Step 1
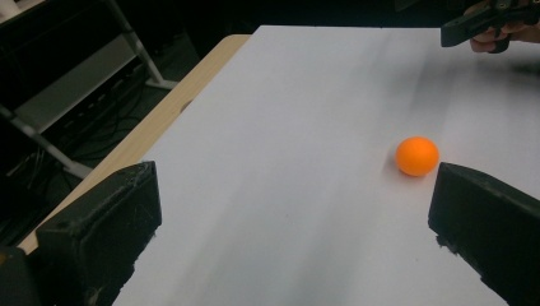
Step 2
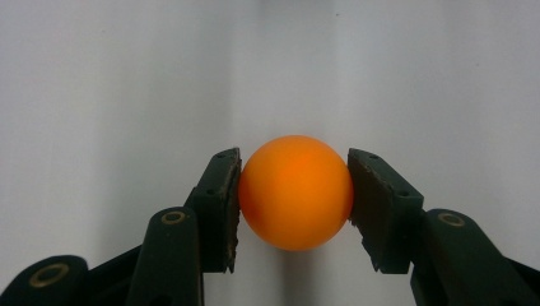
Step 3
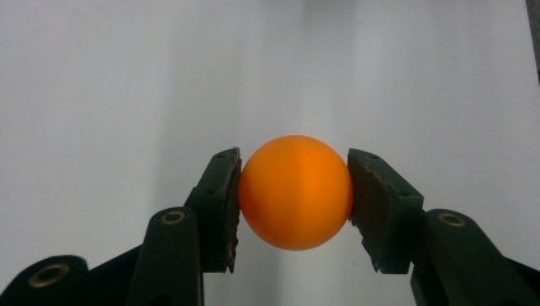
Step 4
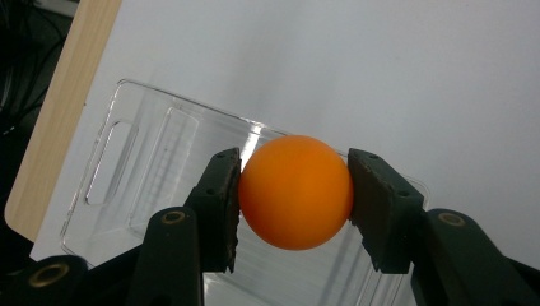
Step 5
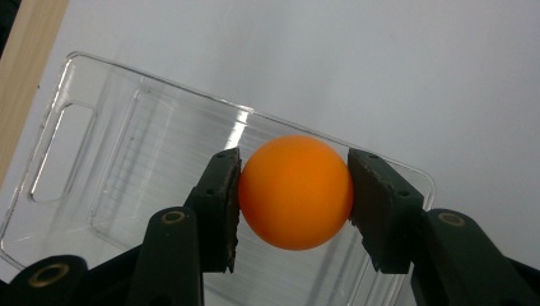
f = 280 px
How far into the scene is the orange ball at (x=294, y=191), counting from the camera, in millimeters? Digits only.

72

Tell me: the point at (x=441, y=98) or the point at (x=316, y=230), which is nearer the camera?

point at (x=316, y=230)

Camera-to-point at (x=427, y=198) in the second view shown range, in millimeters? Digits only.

134

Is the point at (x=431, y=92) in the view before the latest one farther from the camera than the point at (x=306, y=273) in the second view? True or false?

true

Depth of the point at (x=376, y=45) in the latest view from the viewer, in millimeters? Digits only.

231

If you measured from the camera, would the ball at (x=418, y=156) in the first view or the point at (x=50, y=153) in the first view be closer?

ball at (x=418, y=156) in the first view

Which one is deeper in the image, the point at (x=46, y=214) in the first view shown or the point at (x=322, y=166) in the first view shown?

point at (x=46, y=214) in the first view shown

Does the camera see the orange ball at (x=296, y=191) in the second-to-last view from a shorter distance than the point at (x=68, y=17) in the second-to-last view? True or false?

true

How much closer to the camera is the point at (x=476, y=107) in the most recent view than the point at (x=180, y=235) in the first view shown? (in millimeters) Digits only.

99

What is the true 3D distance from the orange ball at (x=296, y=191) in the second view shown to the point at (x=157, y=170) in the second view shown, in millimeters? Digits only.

94

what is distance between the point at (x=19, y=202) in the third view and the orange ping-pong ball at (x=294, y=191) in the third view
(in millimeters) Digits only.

284

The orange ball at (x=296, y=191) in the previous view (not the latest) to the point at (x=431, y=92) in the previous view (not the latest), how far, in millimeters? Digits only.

229

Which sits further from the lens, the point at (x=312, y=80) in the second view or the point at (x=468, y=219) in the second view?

point at (x=312, y=80) in the second view

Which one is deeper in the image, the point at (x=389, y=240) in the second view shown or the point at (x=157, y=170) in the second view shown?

point at (x=157, y=170) in the second view shown

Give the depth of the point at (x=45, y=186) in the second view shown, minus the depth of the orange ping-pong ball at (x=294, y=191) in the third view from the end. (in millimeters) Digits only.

75

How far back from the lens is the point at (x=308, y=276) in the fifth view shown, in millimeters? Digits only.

229

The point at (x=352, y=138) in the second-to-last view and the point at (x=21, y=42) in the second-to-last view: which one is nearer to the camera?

point at (x=352, y=138) in the second-to-last view

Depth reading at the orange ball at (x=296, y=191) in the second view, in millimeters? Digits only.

78

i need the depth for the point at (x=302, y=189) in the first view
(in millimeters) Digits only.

314

